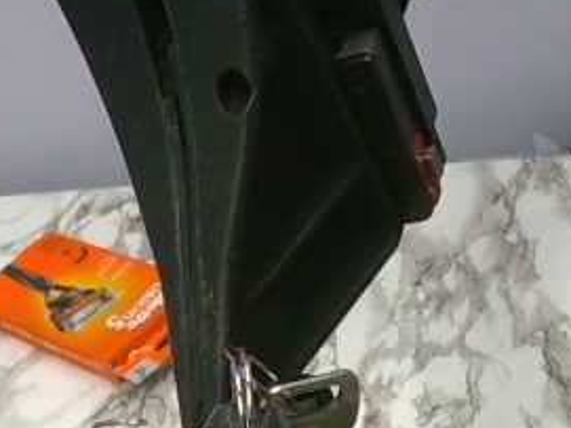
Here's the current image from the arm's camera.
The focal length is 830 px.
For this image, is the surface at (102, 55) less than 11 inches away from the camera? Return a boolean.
True
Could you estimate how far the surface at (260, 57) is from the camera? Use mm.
174 millimeters.
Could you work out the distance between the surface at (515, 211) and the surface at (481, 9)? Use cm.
17.4 centimeters.
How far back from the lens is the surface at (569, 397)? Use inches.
19.9 inches.
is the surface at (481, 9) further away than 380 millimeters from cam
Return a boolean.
True
